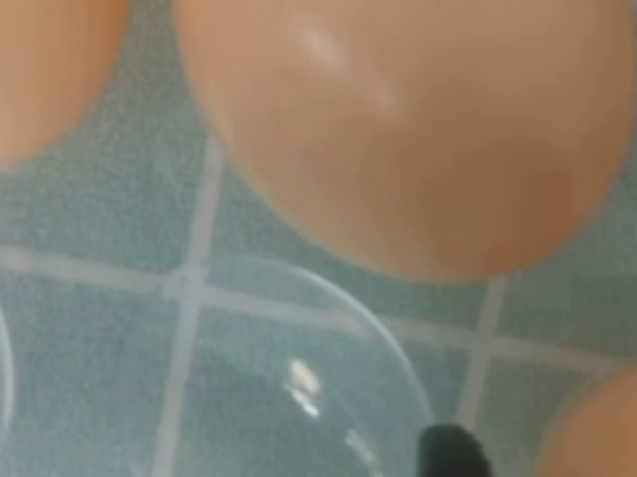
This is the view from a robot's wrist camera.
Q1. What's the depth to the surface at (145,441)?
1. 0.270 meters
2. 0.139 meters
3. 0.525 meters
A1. 2. 0.139 meters

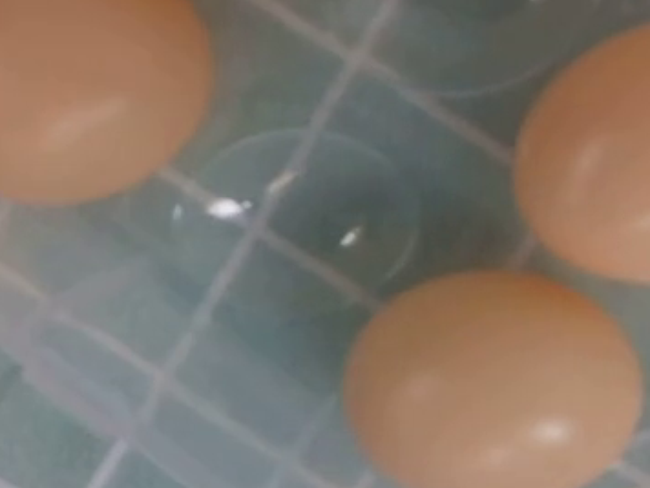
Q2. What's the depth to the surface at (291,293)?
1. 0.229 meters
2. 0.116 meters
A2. 1. 0.229 meters

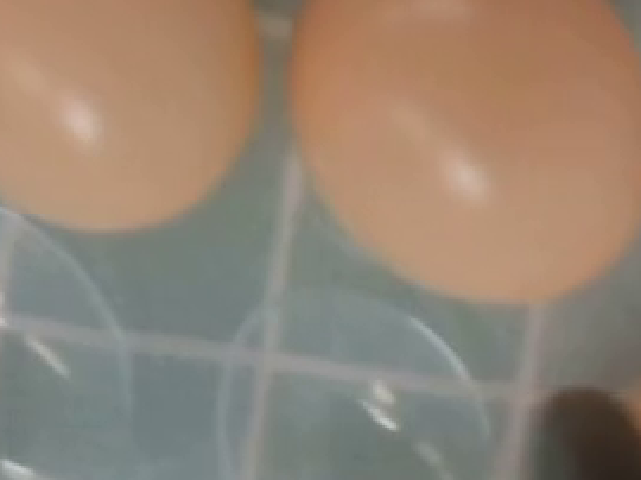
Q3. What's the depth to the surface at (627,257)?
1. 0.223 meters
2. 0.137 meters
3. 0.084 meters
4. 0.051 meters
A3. 1. 0.223 meters

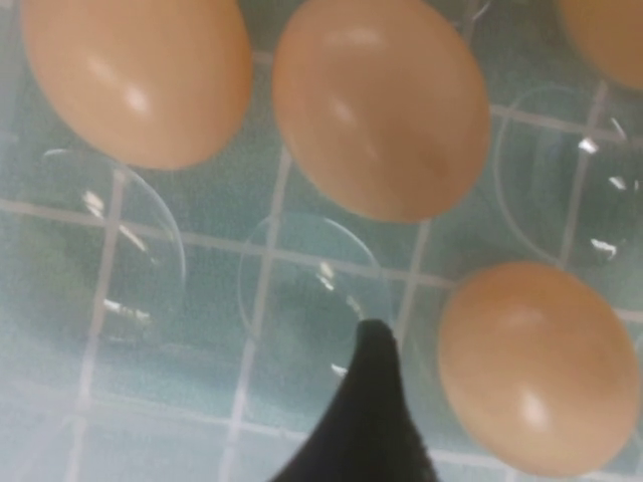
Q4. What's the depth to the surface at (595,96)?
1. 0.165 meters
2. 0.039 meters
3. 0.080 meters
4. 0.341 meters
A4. 1. 0.165 meters

